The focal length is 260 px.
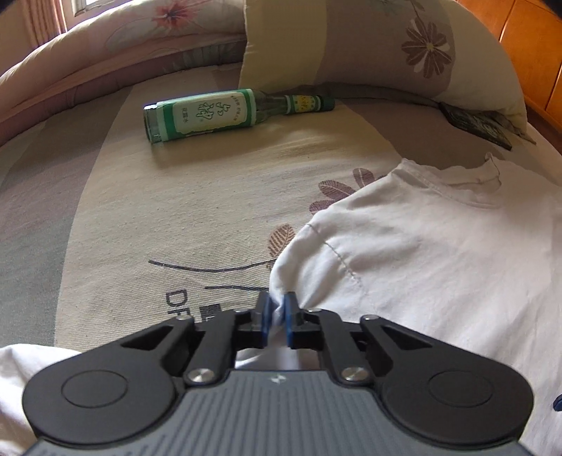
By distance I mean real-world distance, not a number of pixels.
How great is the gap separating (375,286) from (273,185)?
0.124 metres

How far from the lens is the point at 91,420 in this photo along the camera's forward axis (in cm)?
3.6

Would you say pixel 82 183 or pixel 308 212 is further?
pixel 82 183

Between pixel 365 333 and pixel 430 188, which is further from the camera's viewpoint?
pixel 430 188

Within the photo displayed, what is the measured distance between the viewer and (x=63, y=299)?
14.8cm

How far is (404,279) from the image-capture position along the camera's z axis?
0.167 m

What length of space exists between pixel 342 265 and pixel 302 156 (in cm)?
13.3

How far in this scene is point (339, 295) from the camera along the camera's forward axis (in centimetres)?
16.0

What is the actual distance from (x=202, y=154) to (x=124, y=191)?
9.0 cm

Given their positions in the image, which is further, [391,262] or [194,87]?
[194,87]

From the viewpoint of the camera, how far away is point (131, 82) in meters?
0.430

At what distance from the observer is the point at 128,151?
26.5 cm

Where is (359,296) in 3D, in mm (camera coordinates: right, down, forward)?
(52, 39, 159)

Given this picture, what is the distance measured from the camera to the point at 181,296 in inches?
6.31

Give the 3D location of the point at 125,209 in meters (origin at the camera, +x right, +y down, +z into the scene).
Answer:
(-0.137, -0.024, 0.206)

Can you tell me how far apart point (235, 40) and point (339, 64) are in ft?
0.905

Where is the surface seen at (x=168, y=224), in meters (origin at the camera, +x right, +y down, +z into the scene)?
(-0.088, -0.010, 0.198)

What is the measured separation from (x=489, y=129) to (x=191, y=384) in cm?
56.0

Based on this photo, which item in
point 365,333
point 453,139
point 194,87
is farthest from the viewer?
point 194,87

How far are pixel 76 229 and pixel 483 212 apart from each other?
403mm

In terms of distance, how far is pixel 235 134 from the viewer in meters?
0.282

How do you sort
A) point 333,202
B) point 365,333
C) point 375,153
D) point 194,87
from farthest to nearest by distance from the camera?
point 194,87, point 375,153, point 333,202, point 365,333

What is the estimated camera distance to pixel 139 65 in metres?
0.406
